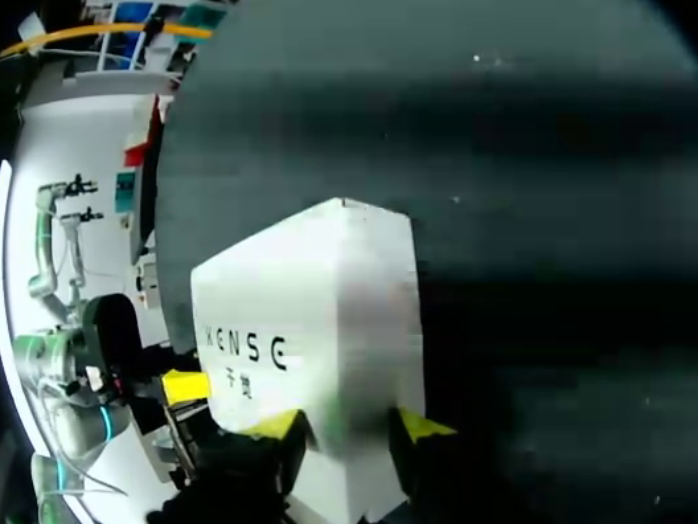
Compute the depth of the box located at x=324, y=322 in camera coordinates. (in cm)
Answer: ~9.0 centimetres
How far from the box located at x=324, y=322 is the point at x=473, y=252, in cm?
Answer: ~6.5 centimetres
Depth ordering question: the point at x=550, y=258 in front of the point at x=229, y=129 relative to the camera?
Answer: yes
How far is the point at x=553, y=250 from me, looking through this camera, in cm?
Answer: ~8.2 centimetres
